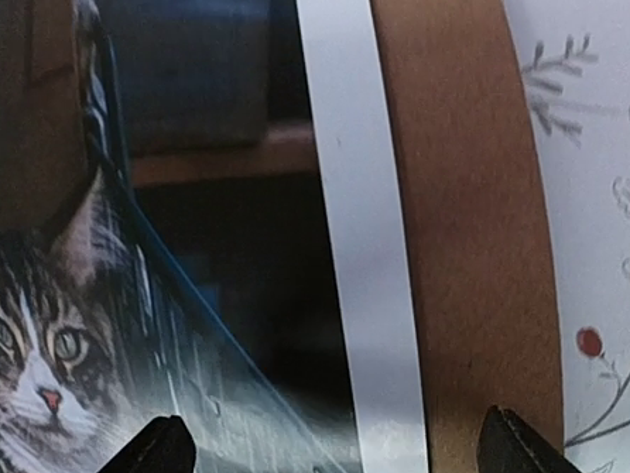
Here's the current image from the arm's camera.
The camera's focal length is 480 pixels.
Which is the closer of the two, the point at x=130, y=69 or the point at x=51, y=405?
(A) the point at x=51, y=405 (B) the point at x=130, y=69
B
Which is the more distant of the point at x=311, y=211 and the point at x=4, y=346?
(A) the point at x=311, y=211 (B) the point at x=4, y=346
B
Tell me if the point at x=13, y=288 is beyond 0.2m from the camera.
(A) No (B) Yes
A
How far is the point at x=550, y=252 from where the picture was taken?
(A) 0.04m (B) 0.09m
B
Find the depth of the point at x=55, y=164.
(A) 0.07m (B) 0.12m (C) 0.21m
B
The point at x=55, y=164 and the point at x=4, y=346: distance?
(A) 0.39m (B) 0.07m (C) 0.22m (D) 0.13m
B
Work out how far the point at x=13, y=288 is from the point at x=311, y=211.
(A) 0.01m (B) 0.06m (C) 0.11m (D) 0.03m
C
